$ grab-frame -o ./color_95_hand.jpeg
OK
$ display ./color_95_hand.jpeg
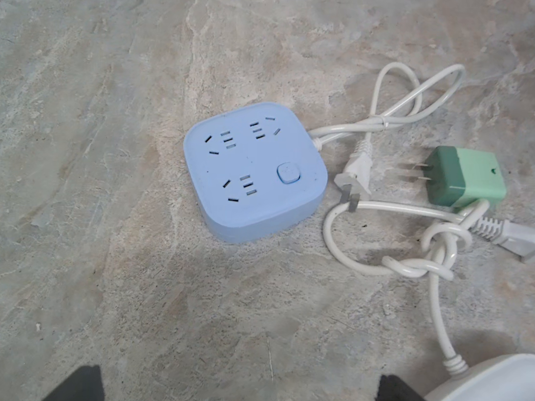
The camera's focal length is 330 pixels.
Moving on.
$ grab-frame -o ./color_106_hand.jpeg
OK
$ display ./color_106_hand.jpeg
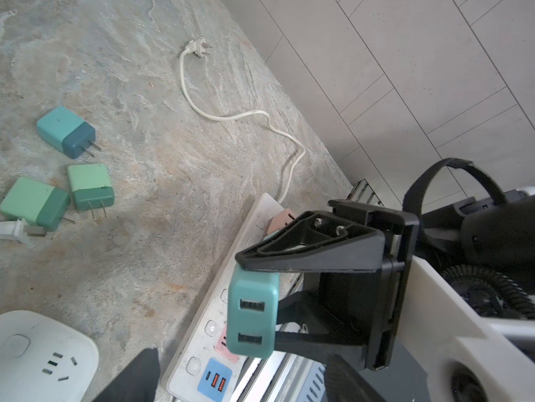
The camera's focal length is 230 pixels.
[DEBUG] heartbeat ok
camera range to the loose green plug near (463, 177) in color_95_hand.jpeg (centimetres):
24
